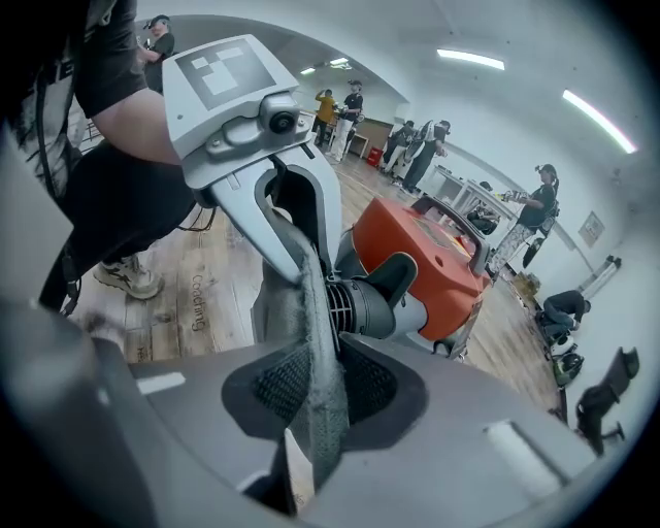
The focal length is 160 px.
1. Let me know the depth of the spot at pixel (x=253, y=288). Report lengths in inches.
around 20.0in
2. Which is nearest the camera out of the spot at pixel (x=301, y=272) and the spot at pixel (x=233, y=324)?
the spot at pixel (x=301, y=272)
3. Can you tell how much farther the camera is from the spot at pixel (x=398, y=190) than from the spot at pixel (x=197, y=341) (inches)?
around 92.9in
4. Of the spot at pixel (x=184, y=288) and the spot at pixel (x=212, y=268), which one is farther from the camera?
the spot at pixel (x=212, y=268)
